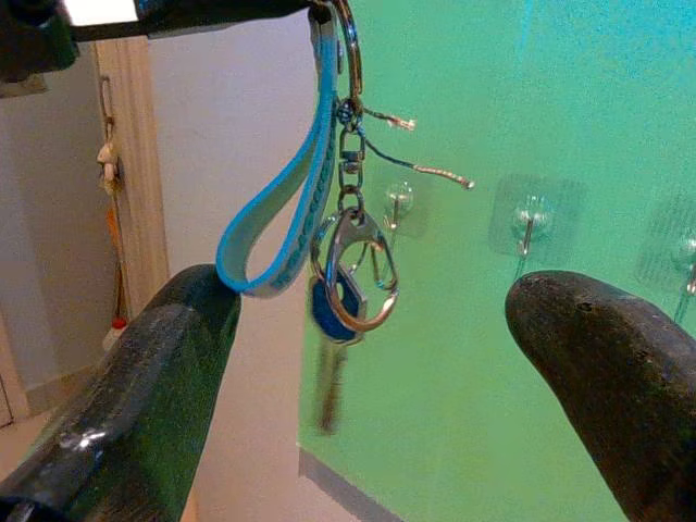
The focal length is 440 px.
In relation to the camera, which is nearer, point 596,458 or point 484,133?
point 596,458

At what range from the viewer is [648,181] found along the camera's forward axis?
9.63 inches

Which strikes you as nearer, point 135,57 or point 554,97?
point 554,97

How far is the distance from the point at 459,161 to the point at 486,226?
5.1cm

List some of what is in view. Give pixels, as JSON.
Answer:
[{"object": "blue strap", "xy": [288, 207]}, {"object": "keys", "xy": [339, 310]}]

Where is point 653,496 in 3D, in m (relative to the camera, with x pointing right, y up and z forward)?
(0.045, -0.035, 0.064)

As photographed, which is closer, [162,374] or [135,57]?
[162,374]

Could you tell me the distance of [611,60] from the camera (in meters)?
0.25

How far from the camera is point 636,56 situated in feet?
0.79

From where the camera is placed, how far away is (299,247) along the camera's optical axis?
10.5 cm

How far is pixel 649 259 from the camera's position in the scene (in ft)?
0.82

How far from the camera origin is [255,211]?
105 mm

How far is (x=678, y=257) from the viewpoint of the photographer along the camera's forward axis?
0.792 ft

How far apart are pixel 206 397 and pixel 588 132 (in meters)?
0.27

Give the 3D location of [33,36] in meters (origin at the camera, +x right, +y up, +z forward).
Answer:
(-0.053, 0.038, 0.077)

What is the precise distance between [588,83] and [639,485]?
25.3 centimetres

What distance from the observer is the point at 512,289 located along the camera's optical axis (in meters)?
0.10

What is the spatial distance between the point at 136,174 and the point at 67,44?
3.060 feet
